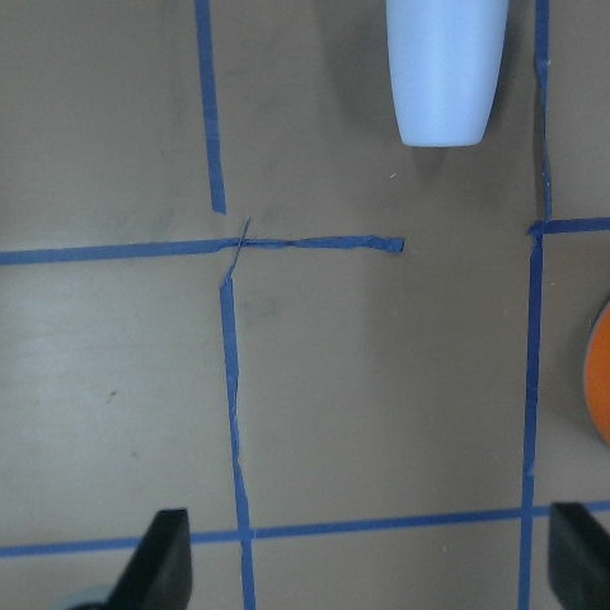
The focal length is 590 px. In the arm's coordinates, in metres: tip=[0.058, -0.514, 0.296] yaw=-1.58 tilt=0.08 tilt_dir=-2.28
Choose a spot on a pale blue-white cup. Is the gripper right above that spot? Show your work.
Pale blue-white cup: pixel (444, 41)
Spot straight below the gripper: (317, 322)
Offset right in the picture ≈ 0.077 m
Offset up in the picture ≈ 0.185 m
Picture right, in the arm's axes = (cos(yaw), sin(yaw)) = (cos(-1.58), sin(-1.58)) = (-0.009, -1.000)
Picture up, in the arm's axes = (-sin(yaw), cos(yaw)) = (1.000, -0.009)
Move = offset right × picture right + offset up × picture up = 0.077 × (-0.009, -1.000) + 0.185 × (1.000, -0.009) = (0.184, -0.079) m
Target = tip + move = (0.058, -0.514) + (0.184, -0.079) = (0.242, -0.593) m
Length of the move = √(0.184² + (-0.079)²) = 0.200 m
Lined up (within 0.02 m)? 0.200 ≥ 0.02, so no
